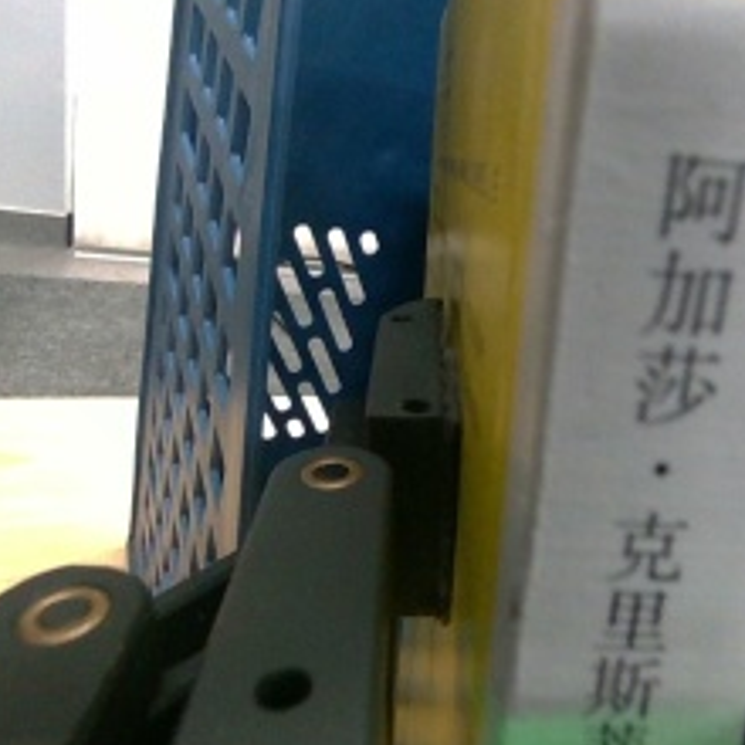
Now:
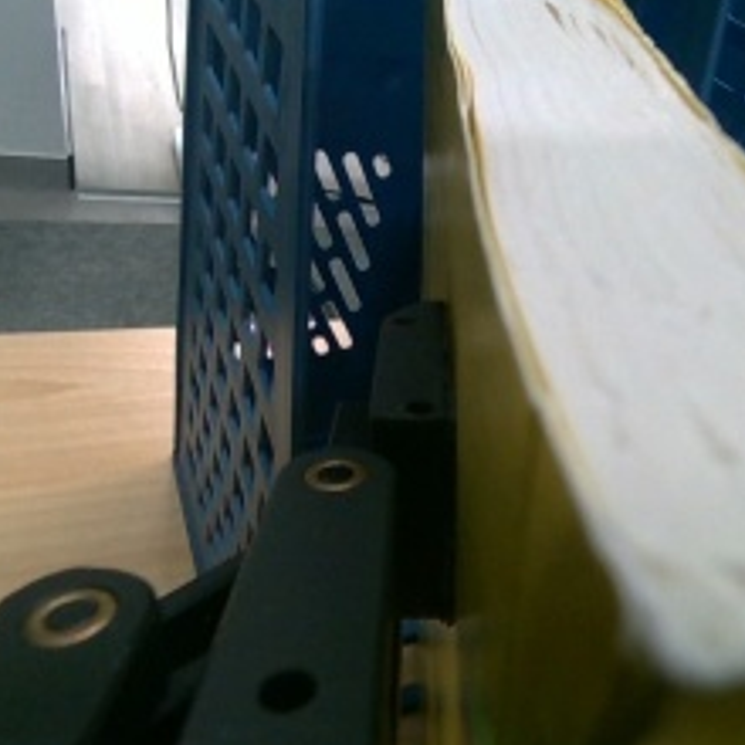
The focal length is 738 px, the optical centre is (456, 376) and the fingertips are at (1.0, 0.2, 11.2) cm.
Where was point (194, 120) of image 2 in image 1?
[166, 188]
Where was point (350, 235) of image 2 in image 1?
[332, 313]
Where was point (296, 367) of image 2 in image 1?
[246, 464]
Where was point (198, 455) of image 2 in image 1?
[150, 548]
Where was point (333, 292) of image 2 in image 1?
[311, 373]
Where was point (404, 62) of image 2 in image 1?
[402, 133]
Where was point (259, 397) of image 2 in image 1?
[208, 500]
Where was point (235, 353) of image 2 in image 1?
[190, 445]
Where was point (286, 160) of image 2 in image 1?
[247, 236]
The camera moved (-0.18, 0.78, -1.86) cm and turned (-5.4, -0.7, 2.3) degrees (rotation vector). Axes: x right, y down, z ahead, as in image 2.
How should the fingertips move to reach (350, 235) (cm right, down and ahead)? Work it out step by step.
Same point in image 1: (332, 313)
Lens distortion: small
With the camera's turn undone = (332, 313) rotated by (5.4, 0.7, -2.3) degrees = (336, 247)
Parallax in x = 336 − 350 = -14 px
Pixels from centre = 336 − 456 = -120 px
Depth = (focal length × move right − pixels from centre × move ahead) / parallax = (738 × (-0.18) − (-120) × (-1.86)) / (-14) = (-132.84 − 223.2) / (-14) = -356.04 / (-14) = 25.4 cm
Right of the camera = (x − centre x) × depth / focal length = (350 − 456) × 25.4 / 738 = -3.6 cm
Down from the camera = (y − centre y) × depth / focal length = (235 − 376) × 25.4 / 738 = -4.9 cm
Offset = (right, down, depth) − fingertips = (-3.6, -4.9, 25.4) − (1.0, 0.2, 11.2) = (-4.6, -5.1, 14.2) cm
Between the fingers? no
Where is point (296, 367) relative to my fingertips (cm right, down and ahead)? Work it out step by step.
Same point in image 1: (246, 464)
Lens distortion: small
With the camera's turn undone = (246, 464) rotated by (5.4, 0.7, -2.3) degrees = (259, 402)
Parallax in x = 259 − 296 = -37 px
Pixels from centre = 259 − 456 = -197 px
Depth = (focal length × move right − pixels from centre × move ahead) / parallax = (738 × (-0.18) − (-197) × (-1.86)) / (-37) = (-132.84 − 366.42) / (-37) = -499.26 / (-37) = 13.5 cm
Right of the camera = (x − centre x) × depth / focal length = (296 − 456) × 13.5 / 738 = -2.9 cm
Down from the camera = (y − centre y) × depth / focal length = (367 − 376) × 13.5 / 738 = -0.2 cm
Offset = (right, down, depth) − fingertips = (-2.9, -0.2, 13.5) − (1.0, 0.2, 11.2) = (-3.9, -0.4, 2.3) cm
Between the fingers? no
